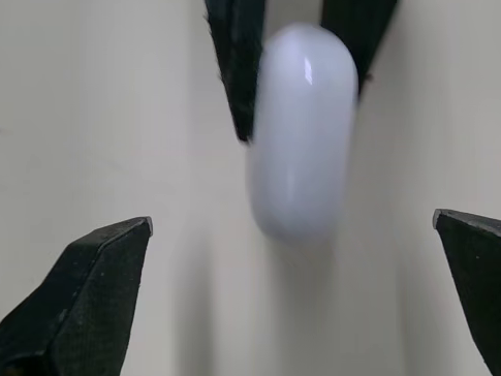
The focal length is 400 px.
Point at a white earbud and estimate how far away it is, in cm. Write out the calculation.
Pixel: (308, 75)
Edge pixels: (289, 240), (314, 26)
Apparent span = √((314 − 289)² + (240 − 26)²) = 215 px
Real span ≈ 4.8 cm
Depth = focal length × real span ÷ apparent span = 400 × 4.8 ÷ 215 = 8.9 cm
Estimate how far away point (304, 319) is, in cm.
16.3
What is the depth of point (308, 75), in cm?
8.3
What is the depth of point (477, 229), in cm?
8.3
